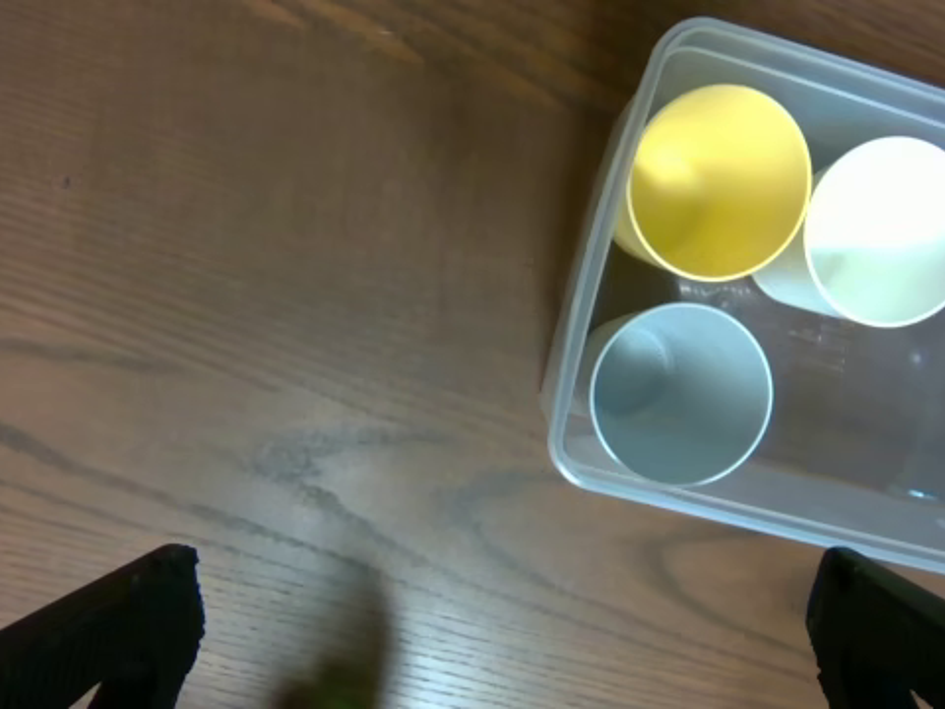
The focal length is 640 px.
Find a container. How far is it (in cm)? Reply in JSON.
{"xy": [936, 459], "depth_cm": 36.9}
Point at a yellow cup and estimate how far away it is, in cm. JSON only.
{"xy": [717, 195], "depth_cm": 32.7}
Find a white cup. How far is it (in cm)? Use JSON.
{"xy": [674, 386], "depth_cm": 34.1}
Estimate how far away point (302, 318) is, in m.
0.329
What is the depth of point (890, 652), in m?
0.072
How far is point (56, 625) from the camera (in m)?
0.070
